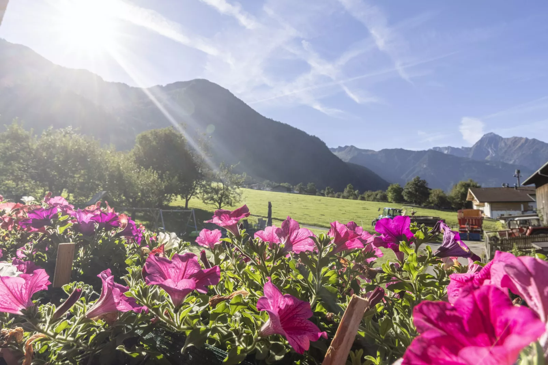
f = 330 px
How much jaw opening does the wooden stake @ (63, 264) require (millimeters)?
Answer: Approx. 30 mm
